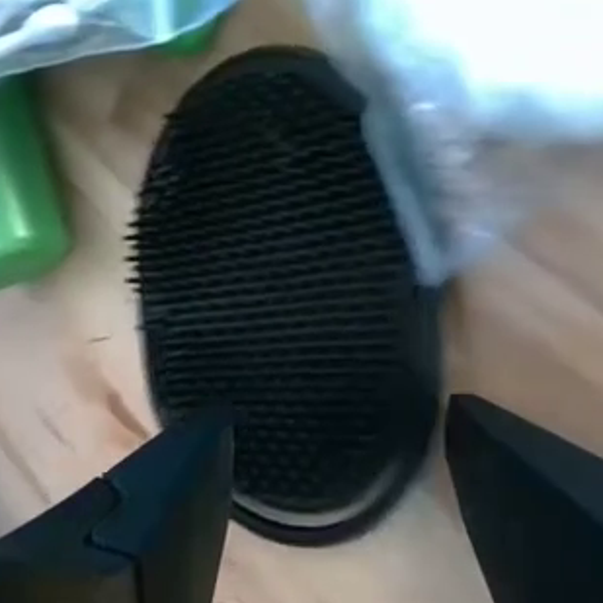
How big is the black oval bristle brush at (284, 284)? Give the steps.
Actual span ≈ 9.7 cm
Opposite edges: (242, 52), (332, 544)
Span in the image = √((332 − 242)² + (544 − 52)²) = 500 px
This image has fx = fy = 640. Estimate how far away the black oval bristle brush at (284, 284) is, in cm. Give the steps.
Depth = focal length × actual span / span in the image = 640 × 9.7 / 500 = 12.4 cm
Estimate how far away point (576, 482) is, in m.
0.072
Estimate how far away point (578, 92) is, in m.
0.068
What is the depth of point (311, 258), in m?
0.116
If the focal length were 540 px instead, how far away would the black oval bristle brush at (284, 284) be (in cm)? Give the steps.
Depth = focal length × actual span / span in the image = 540 × 9.7 / 500 = 10.5 cm
